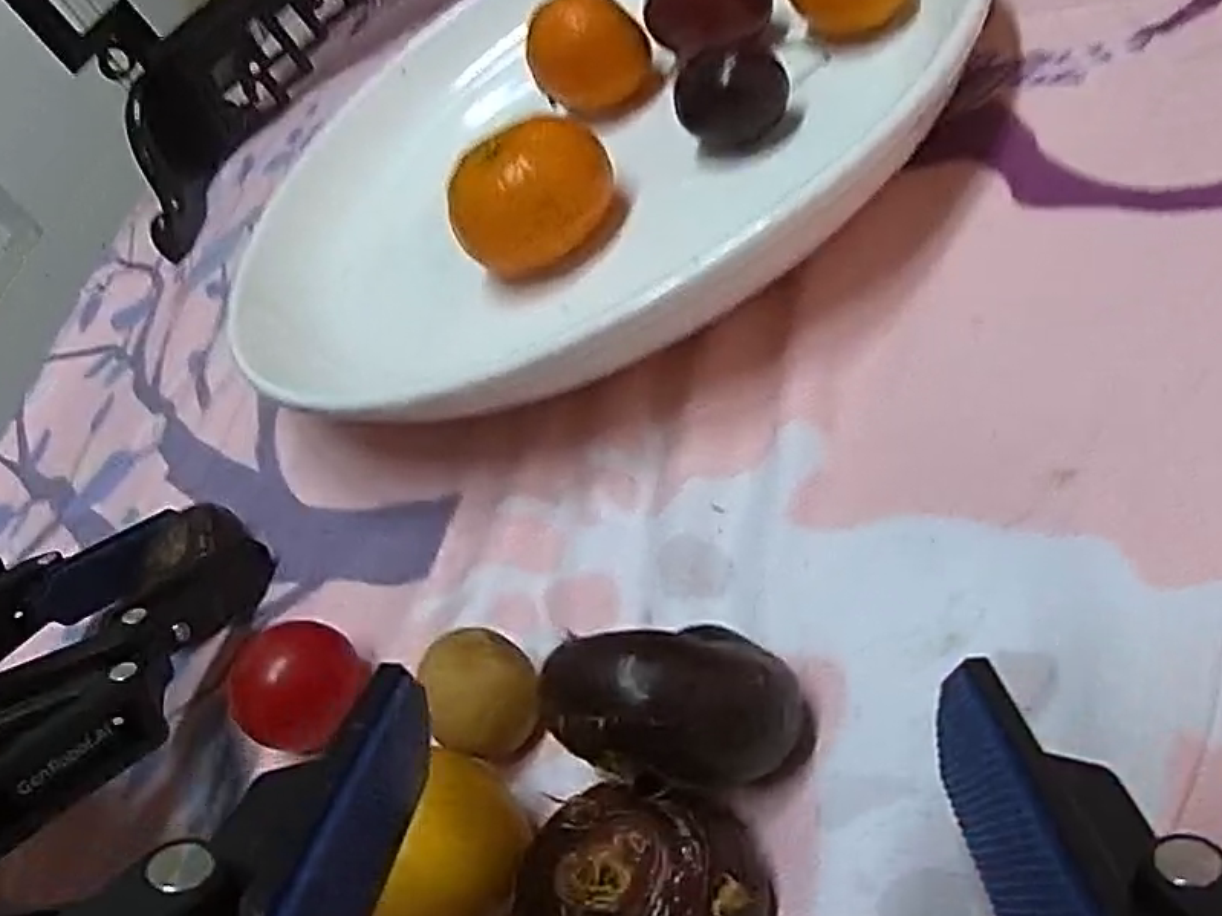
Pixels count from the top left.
Of the dark cherry at (x=731, y=98) and the dark brown fruit at (x=646, y=906), which sits deeper in the scene? Use a full sentence. Answer: Between the dark cherry at (x=731, y=98) and the dark brown fruit at (x=646, y=906), the object deeper in the scene is the dark cherry.
What would you say the width of the dark cherry at (x=731, y=98) is? Measure in centimetres. Use a full sentence. Answer: The span of the dark cherry at (x=731, y=98) from edge to edge is 2.9 cm.
How far is the white oval plate from where the picture was taken? Measure in centimetres. Use a full sentence. Answer: Measured from the camera, the white oval plate is 28.5 cm away.
